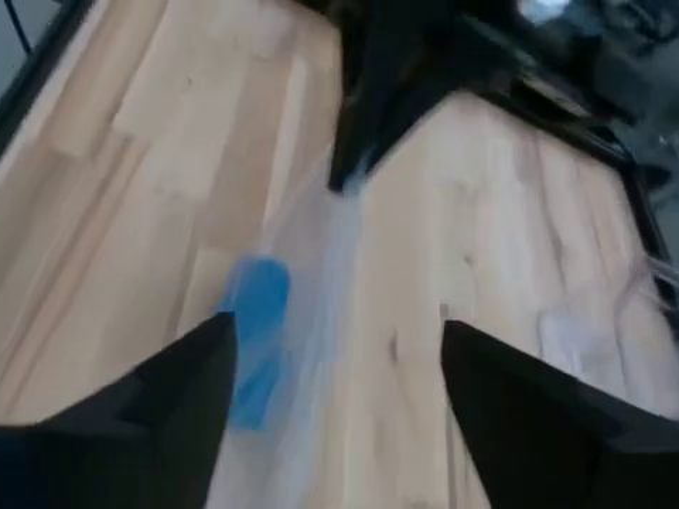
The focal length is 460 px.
front-most of pixel column 623, row 416, pixel column 101, row 194: pixel column 623, row 416
nearest pick (pixel column 327, row 351, pixel column 64, row 335): pixel column 64, row 335
lens-to-pixel column 567, row 157 distance (centimetres): 67.0
